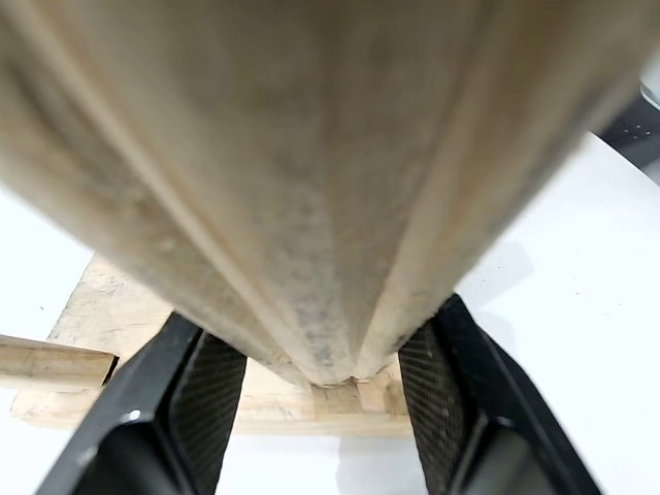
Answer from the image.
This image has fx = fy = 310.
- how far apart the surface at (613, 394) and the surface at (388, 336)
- About 11.5cm, straight-line.
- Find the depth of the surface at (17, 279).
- 26.8cm.
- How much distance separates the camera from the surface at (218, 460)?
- It's about 6.9cm away.
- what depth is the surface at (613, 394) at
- Approximately 12.0cm.
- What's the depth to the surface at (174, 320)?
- Around 6.6cm.
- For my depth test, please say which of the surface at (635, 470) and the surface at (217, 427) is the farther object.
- It would be the surface at (635, 470).
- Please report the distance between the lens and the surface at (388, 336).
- About 6.9cm.
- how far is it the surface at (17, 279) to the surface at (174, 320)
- Around 31.2cm, point to point.
